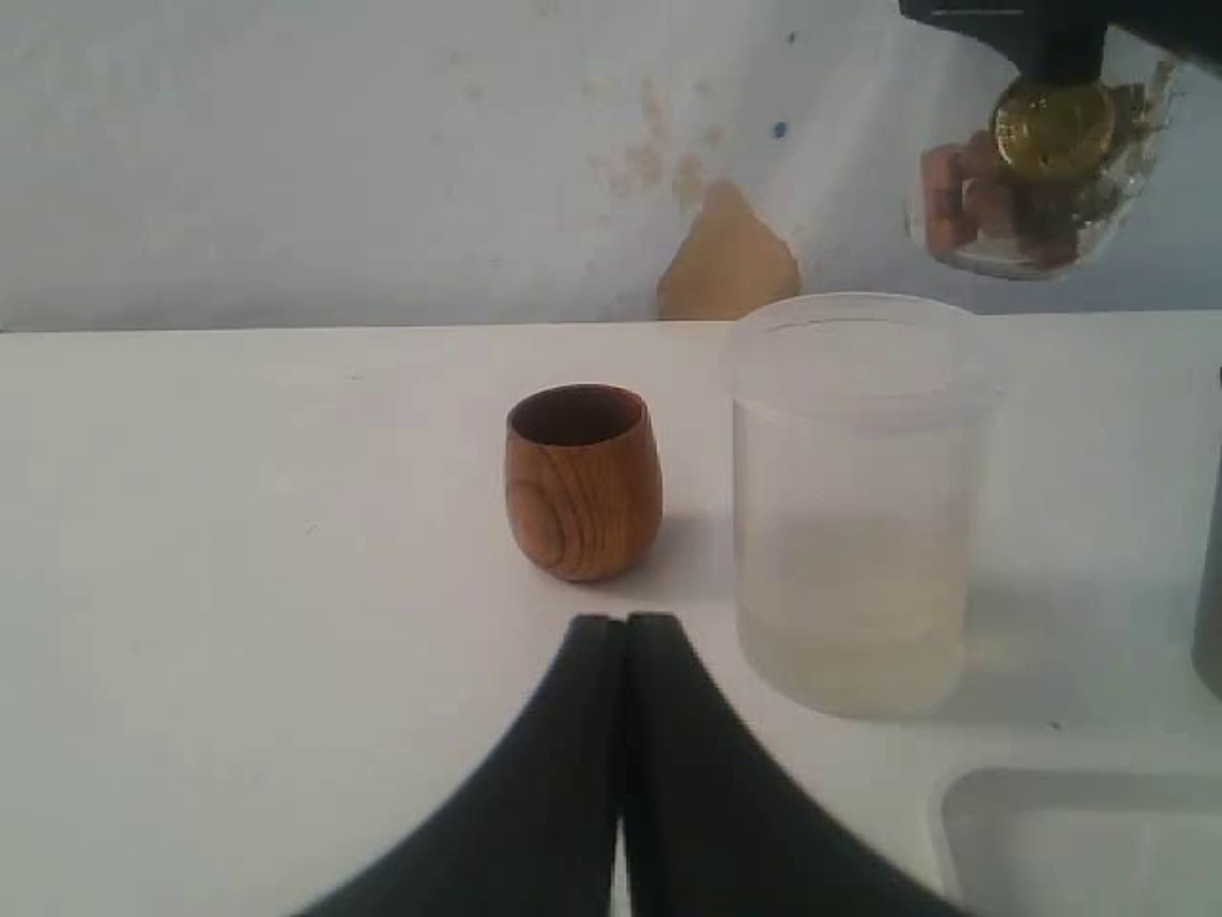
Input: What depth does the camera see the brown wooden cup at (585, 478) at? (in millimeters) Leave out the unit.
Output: 404
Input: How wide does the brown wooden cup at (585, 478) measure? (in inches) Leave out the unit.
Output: 2.8
